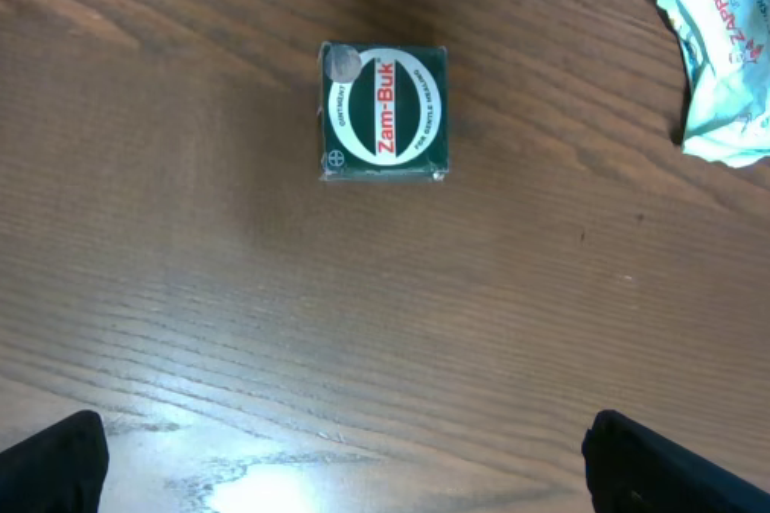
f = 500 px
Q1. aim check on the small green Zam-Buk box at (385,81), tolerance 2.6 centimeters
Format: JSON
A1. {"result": false}

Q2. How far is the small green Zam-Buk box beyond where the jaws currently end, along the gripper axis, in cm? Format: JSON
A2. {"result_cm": 18.3}

